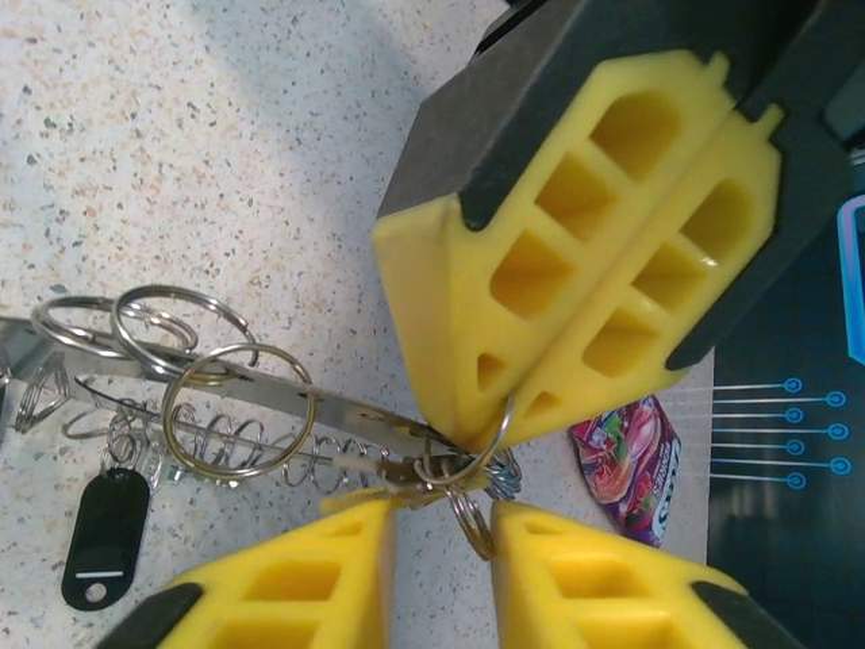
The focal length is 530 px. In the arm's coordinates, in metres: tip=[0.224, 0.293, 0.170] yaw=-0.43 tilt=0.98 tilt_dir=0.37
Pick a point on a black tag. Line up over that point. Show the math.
Black tag: at (102, 534)
Going straight down, the gripper lands at: (149, 475)
Error right in the image ≈ -0.015 m
Error up in the image ≈ -0.019 m
Image right, in the arm's axes = (cos(yaw), sin(yaw)) = (cos(-0.43), sin(-0.43)) = (0.909, -0.417)
Image up, in the arm's axes = (-sin(yaw), cos(yaw)) = (0.417, 0.909)
Move = error right × image right + error up × image up = -0.015 × (0.909, -0.417) + (-0.019) × (0.417, 0.909) = (-0.022, -0.011) m
Target = tip + move = (0.224, 0.293) + (-0.022, -0.011) = (0.202, 0.282) m
Length of the move = √((-0.022)² + (-0.011)²) = 0.025 m
Lined up already (within 0.02 m)? 0.025 ≥ 0.02, so no
